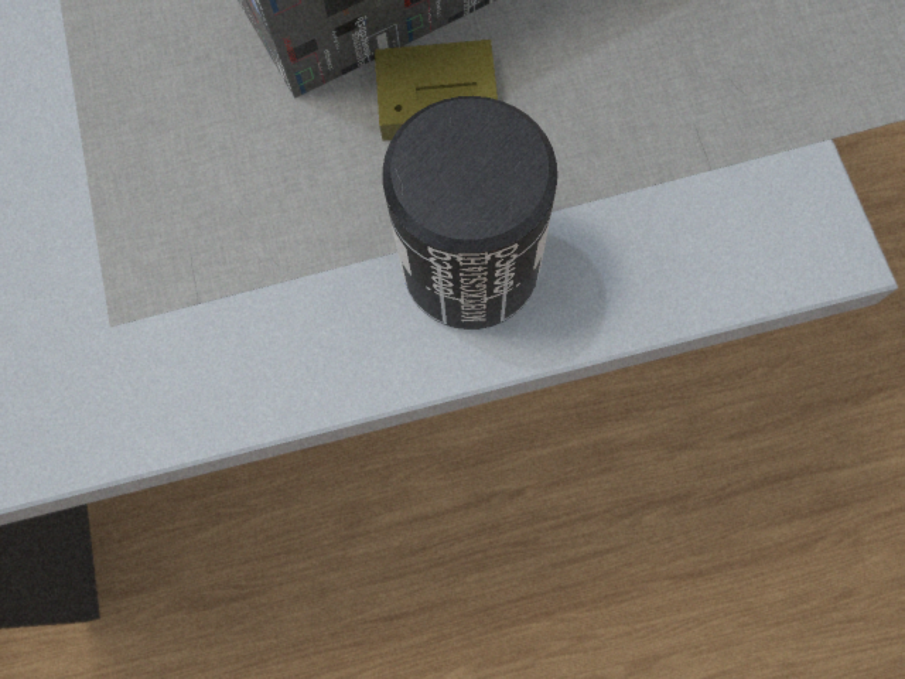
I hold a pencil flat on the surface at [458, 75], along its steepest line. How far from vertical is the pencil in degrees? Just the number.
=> 89
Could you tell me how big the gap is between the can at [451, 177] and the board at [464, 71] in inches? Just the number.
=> 1.8
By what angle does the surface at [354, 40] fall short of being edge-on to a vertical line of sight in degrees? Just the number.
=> 0
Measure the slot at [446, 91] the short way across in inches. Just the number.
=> 0.3
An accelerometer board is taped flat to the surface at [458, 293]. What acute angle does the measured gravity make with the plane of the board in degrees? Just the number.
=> 0
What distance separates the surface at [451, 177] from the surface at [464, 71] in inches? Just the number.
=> 5.9
